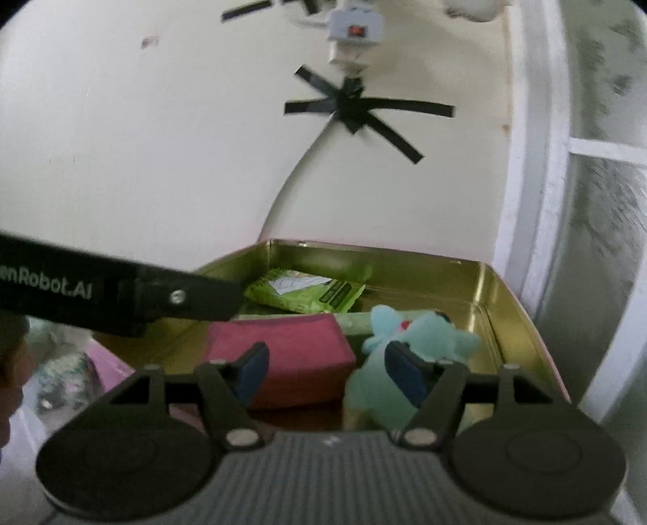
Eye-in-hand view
Question: How far does pixel <407, 178> lie from the point of view of this shot? No need to be exact. Reply in plain English.
Answer: 396 millimeters.

Question: please estimate depth for pixel <488, 190>
No need to be exact. Reply in plain English.
Answer: I'd say 405 millimeters.

Question: Need the closer of pixel <431, 370> and pixel <524, 292> to the camera. Reply in plain English.
Answer: That would be pixel <431, 370>.

Question: Please verify whether the lens is less than 900 millimeters from pixel <362, 287>.
Answer: yes

Question: How much distance separates the camera from pixel <215, 343>? No need to be exact. Reply in plain English.
Answer: Looks like 194 millimeters.

